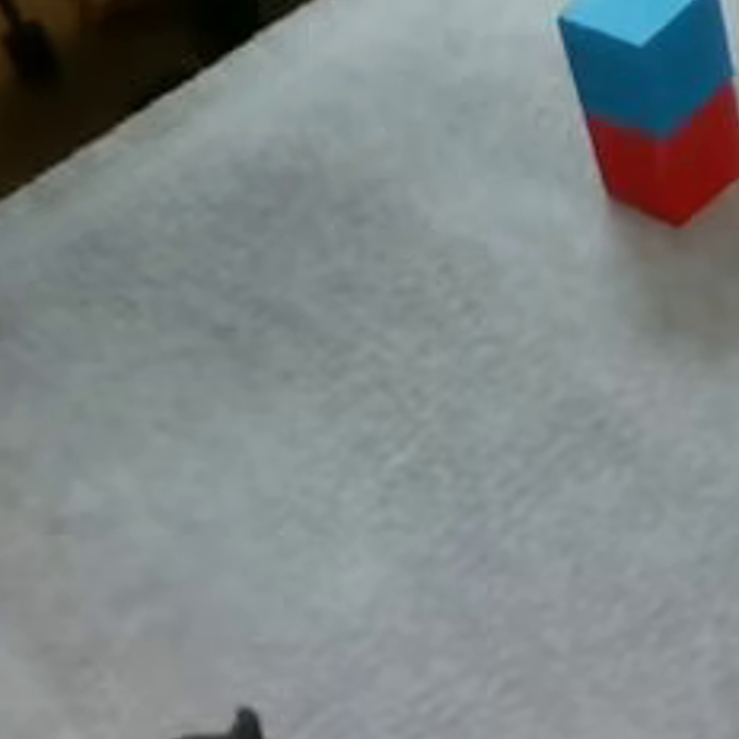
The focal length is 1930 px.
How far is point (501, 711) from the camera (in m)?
0.533
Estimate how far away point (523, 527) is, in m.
0.584
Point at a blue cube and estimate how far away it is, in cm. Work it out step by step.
Pixel: (648, 33)
Edge pixels: (571, 64), (724, 30)
Size in pixels = √((724 - 571)² + (64 - 30)²) = 157 px
Actual size ≈ 5.2 cm
Depth = focal length · actual size / size in pixels = 1930 · 5.2 / 157 = 63.9 cm
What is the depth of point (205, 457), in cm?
64.1
